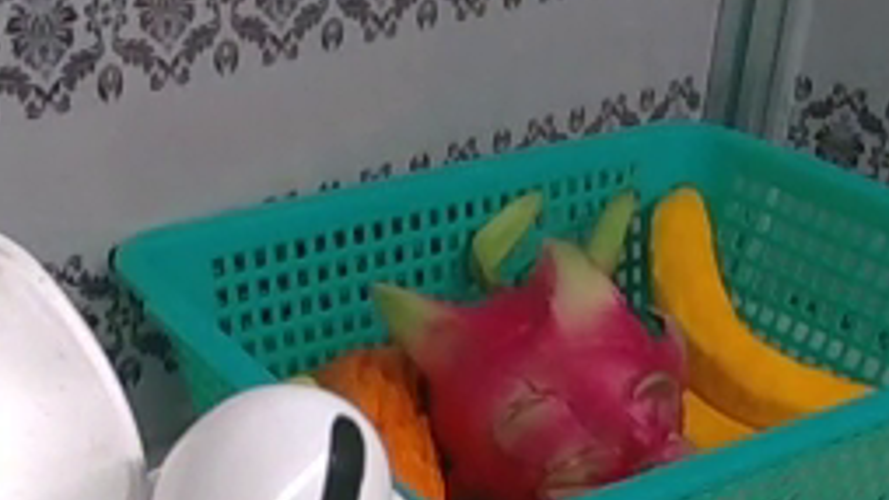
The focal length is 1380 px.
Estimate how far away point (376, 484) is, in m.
0.09
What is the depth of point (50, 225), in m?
0.57
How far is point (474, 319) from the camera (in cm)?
55.3
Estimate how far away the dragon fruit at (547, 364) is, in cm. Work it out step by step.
Physical size ≈ 9.0 cm
Edges: (430, 408), (646, 327)
Size in pixels = √((646 − 430)² + (408 − 327)²) = 231 px
Depth = focal length × physical size / size in pixels = 1380 × 9.0 / 231 = 53.8 cm
